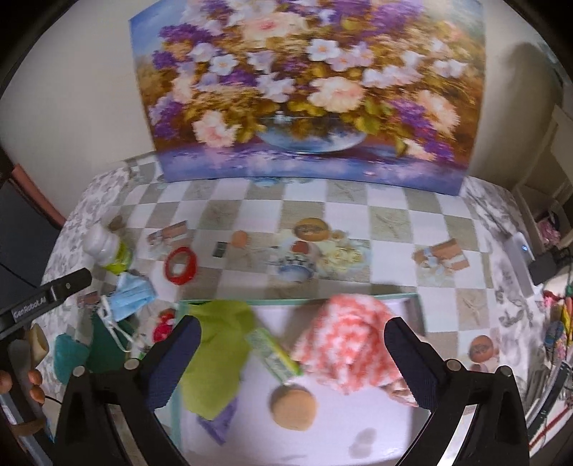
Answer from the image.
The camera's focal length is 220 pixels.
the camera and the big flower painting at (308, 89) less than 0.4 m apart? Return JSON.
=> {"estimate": true}
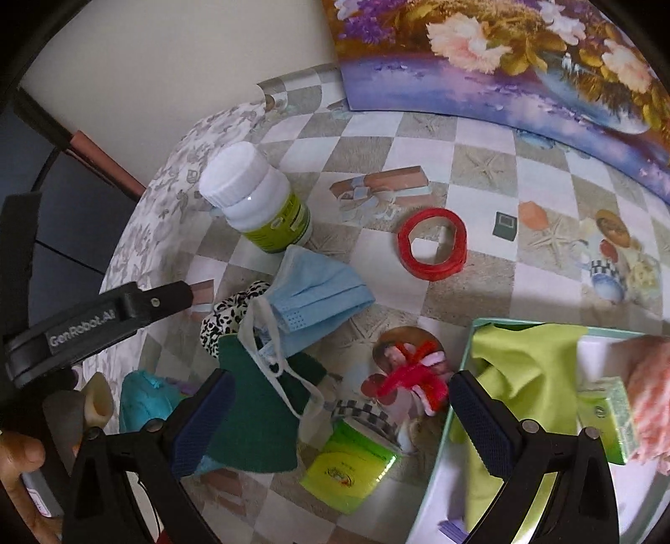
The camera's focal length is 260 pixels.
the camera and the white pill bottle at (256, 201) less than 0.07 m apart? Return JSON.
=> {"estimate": false}
